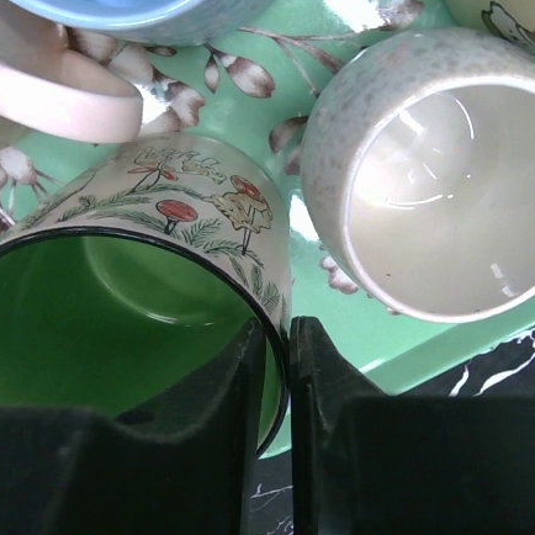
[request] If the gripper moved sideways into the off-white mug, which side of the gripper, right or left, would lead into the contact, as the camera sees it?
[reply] right
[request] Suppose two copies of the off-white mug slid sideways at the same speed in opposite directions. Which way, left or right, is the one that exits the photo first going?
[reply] right
